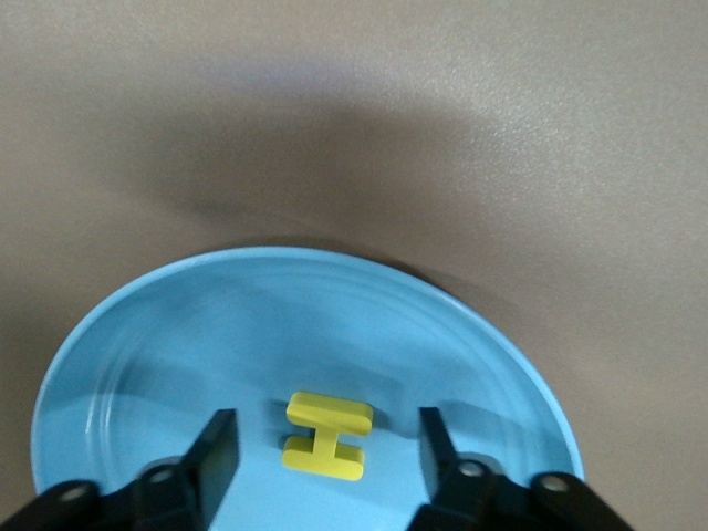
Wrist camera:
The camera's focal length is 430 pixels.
Which of the blue plate @ (221,322) or the spot at (425,18) is the shorter distance from the camera?
[A] the spot at (425,18)
[B] the blue plate @ (221,322)
-> [A]
Tell me the distance from the camera to the spot at (392,32).
[A] 60 mm
[B] 87 mm
[C] 127 mm
[D] 184 mm
-> [C]
Can you tell how far the spot at (642,237) is from the camera?
[A] 137 mm
[B] 548 mm
[C] 274 mm
-> [A]
Tell me if the spot at (385,366) is beyond 70 mm from the camera.
[A] No
[B] Yes
-> [B]
How far is it from the blue plate @ (221,322) over to the spot at (642,237)?
[A] 22 mm
[B] 78 mm
[C] 145 mm
[D] 42 mm
-> [C]
